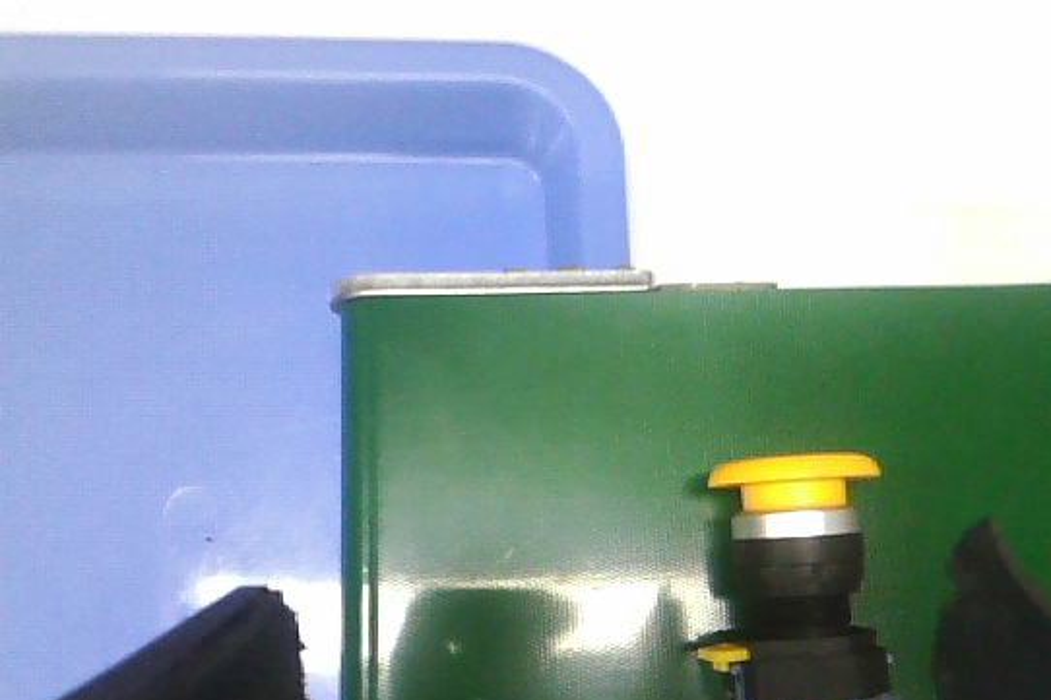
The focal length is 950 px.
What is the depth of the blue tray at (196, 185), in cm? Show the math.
True size ≈ 19.3 cm
Edges: (314, 41), (314, 699)
Size in pixels = 699 − 41 = 658 px
Depth = focal length × true size / size in pixels = 950 × 19.3 / 658 = 27.9 cm
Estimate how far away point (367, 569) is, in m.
0.223
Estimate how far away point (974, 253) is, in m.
0.331
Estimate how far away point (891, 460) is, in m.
0.241
